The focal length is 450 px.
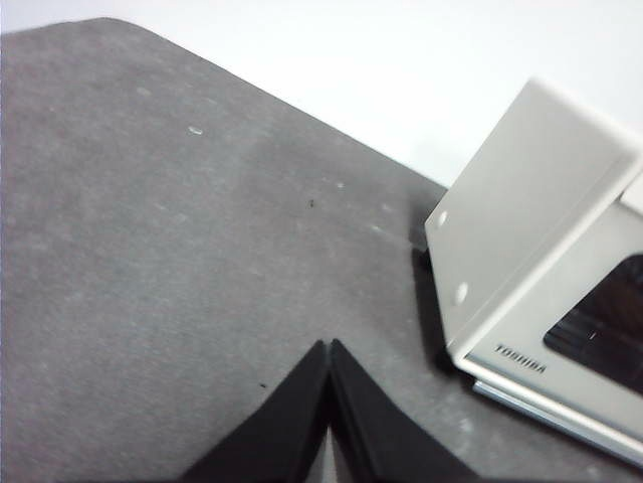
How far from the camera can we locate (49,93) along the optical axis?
40.8cm

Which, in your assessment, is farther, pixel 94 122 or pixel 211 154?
pixel 211 154

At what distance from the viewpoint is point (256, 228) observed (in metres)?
0.393

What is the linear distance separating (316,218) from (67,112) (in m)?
0.240

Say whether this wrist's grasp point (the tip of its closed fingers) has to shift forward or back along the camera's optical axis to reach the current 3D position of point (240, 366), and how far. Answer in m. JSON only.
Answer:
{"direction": "forward", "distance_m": 0.146}

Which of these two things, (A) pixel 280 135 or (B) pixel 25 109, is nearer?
(B) pixel 25 109

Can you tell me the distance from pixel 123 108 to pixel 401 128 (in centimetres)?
41.2

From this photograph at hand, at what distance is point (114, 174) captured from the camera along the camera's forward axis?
35.8 cm

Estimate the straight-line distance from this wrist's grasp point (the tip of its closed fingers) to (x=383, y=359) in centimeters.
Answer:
22.4

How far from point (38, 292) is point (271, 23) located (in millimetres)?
531

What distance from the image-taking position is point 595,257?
27.6cm

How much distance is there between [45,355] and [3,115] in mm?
231

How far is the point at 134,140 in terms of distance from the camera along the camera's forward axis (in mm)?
412

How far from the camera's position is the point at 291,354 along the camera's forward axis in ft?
0.973

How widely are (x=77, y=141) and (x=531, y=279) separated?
356 mm

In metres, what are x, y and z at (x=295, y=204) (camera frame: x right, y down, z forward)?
(-0.034, -0.038, 0.463)

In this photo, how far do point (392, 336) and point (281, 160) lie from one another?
261 millimetres

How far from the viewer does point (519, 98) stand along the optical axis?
0.412m

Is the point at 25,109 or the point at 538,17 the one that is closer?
the point at 25,109

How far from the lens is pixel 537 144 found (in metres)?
0.349

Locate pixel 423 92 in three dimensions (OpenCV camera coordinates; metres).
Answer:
(0.140, -0.223, 0.681)

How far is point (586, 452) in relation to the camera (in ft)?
1.204

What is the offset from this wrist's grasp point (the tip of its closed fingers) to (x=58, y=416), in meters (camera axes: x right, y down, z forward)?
(-0.120, 0.047, 0.078)

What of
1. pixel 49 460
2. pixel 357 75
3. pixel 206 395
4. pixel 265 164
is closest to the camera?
pixel 49 460

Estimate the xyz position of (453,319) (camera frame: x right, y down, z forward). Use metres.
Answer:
(0.094, 0.059, 0.347)

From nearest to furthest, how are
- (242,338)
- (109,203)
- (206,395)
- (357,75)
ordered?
(206,395) → (242,338) → (109,203) → (357,75)

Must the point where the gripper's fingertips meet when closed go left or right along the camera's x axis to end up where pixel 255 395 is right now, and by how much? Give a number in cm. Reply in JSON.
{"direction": "left", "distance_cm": 4.3}
